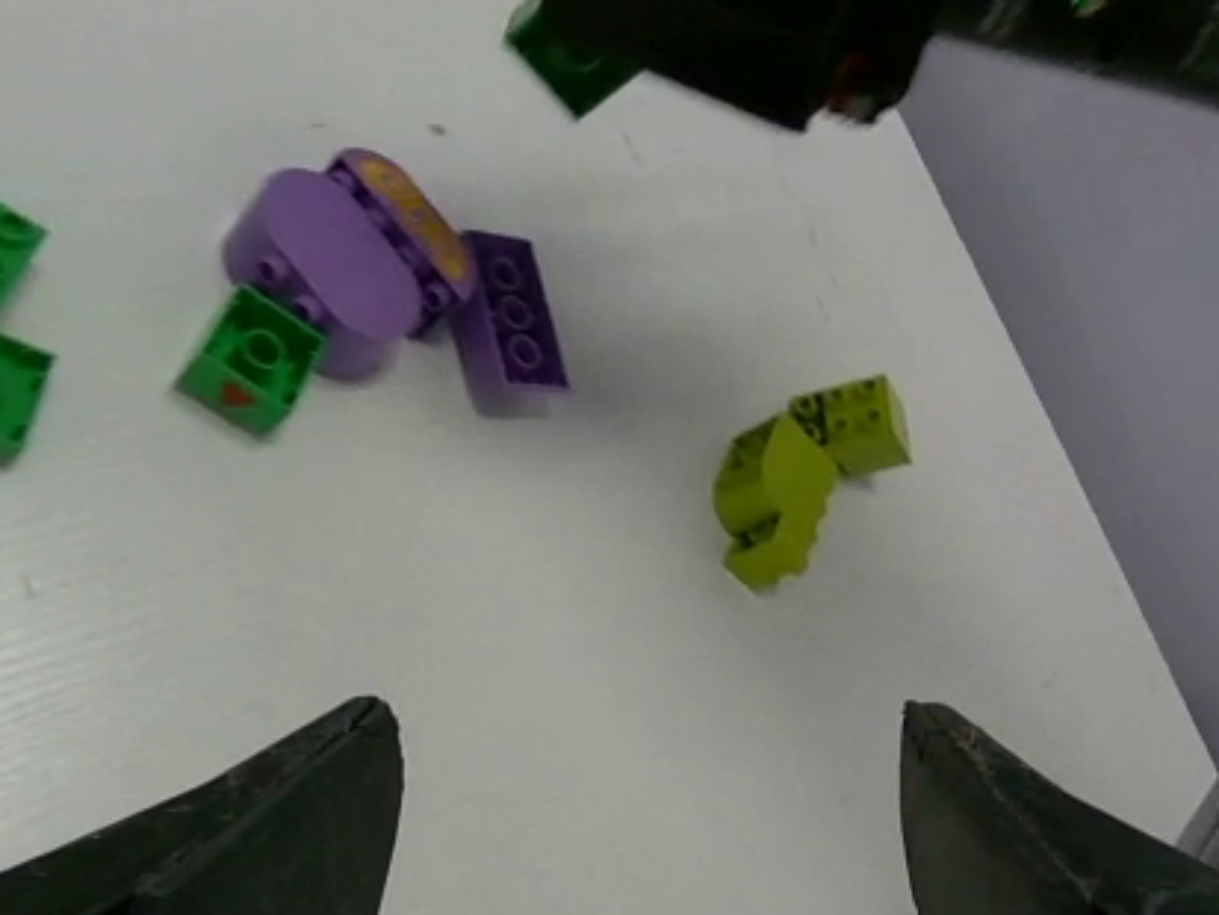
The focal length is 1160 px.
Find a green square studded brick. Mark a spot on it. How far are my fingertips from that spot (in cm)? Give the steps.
Where the fingertips would meet: at (644, 726), depth ≈ 14.9 cm
Green square studded brick: at (252, 364), depth ≈ 35.4 cm
Forward = object depth - fingertip depth = 35.4 - 14.9 = 20.5 cm
Right of the fingertips ≈ -12.8 cm
Down from the fingertips ≈ -8.8 cm
Total distance = √(forward² + right² + down²) = √(20.5² + (-12.8)² + (-8.8)²) = 25.7 cm
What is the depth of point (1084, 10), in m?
0.303
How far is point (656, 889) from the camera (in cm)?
42.2
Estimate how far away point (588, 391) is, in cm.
47.8
